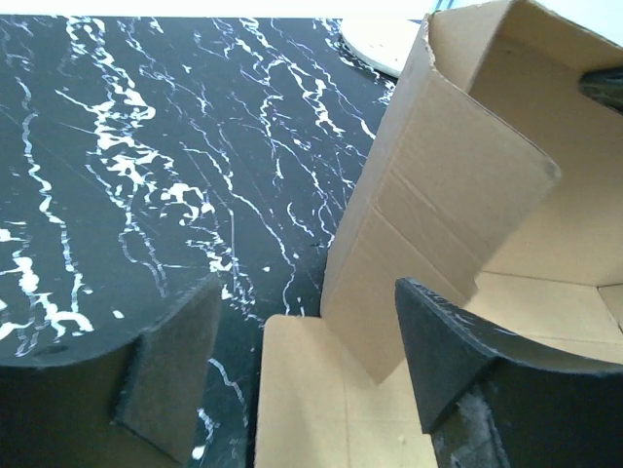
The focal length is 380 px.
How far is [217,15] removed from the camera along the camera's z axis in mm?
532

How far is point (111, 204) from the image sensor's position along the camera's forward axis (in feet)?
0.942

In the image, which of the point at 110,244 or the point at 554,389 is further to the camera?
the point at 110,244

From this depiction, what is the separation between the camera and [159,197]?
302 millimetres

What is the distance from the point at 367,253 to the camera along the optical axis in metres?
0.198

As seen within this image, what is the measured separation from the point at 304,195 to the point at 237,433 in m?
0.200

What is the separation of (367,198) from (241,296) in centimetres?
12.0

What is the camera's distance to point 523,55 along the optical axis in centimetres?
17.9

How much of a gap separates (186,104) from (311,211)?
0.585ft

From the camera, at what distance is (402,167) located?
16.3cm

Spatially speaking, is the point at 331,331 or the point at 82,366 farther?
the point at 331,331

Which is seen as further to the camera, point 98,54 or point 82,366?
point 98,54

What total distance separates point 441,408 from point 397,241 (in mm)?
91

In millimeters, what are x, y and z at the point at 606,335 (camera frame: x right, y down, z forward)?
(247, 82, 315)

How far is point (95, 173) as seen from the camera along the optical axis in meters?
0.303

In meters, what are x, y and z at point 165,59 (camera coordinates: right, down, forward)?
(-0.168, -0.203, 0.430)

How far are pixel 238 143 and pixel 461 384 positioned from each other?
0.323 m

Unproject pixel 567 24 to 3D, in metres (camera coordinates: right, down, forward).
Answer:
(0.093, -0.078, 0.137)

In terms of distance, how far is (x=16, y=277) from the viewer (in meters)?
0.236

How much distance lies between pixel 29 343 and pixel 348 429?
0.189m

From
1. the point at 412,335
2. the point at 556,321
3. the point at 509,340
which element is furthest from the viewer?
the point at 556,321

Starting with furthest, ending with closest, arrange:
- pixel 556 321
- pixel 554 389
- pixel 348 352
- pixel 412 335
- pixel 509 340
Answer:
1. pixel 556 321
2. pixel 348 352
3. pixel 412 335
4. pixel 509 340
5. pixel 554 389

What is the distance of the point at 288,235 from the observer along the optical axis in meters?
0.308
